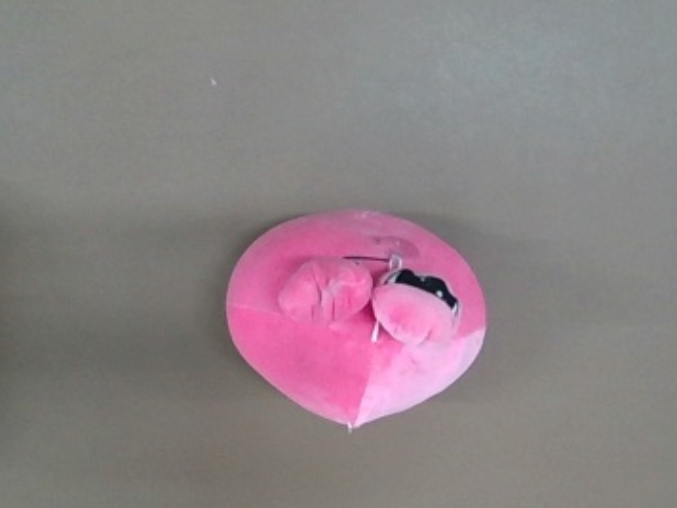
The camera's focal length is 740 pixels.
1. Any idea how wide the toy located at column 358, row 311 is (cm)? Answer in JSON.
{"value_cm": 17.4}
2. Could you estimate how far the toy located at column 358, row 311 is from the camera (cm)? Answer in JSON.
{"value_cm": 46.5}
